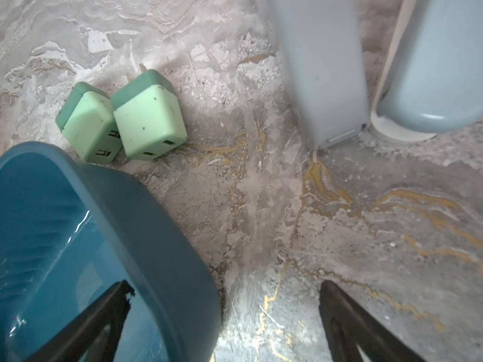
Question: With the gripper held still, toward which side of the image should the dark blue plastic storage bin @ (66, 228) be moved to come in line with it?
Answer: Right.

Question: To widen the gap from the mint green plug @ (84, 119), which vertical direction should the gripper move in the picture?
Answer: Down.

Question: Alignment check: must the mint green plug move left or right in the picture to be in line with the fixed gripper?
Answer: Right.

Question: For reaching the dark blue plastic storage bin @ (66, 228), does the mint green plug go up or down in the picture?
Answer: Down.

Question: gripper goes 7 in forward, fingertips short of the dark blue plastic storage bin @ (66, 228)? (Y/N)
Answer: N.

